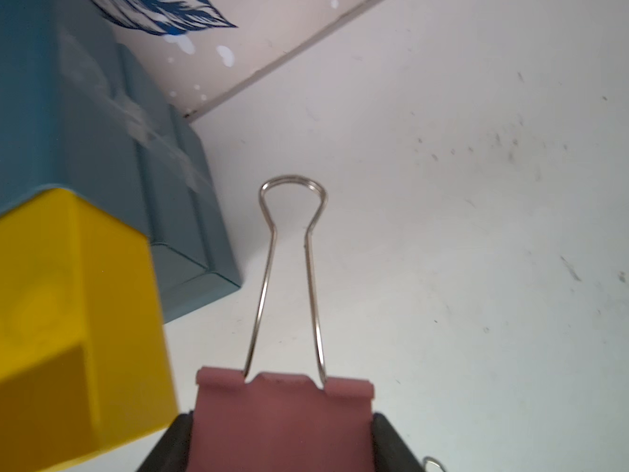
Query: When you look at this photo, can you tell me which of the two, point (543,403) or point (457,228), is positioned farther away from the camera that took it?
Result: point (457,228)
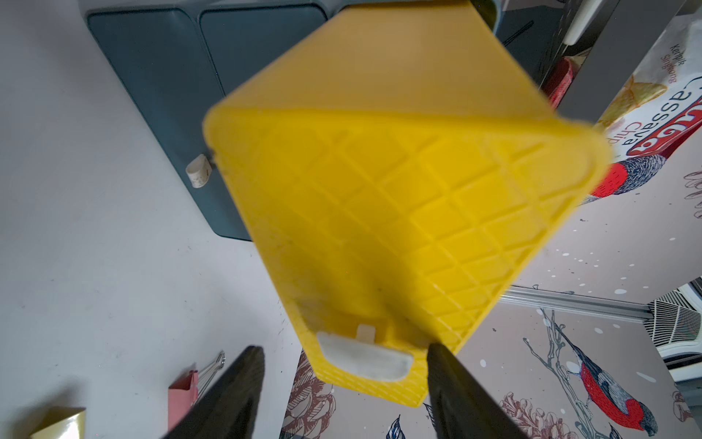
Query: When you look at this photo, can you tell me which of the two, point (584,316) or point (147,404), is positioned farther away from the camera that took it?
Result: point (584,316)
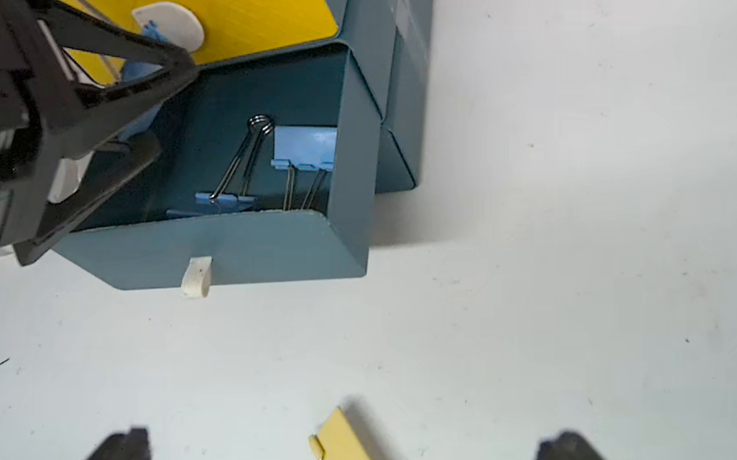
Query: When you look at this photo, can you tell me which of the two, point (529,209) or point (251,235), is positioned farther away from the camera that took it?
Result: point (529,209)
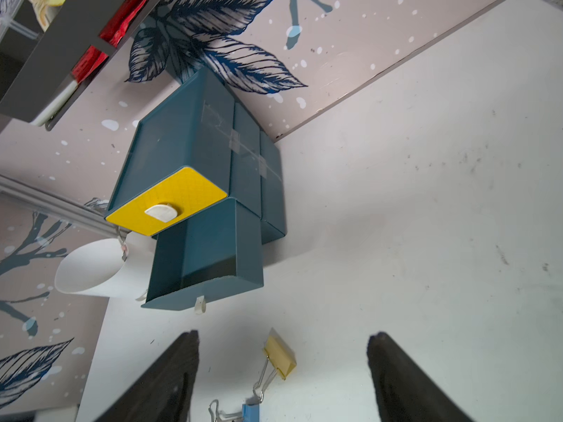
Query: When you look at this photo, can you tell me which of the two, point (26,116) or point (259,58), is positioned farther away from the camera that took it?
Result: point (259,58)
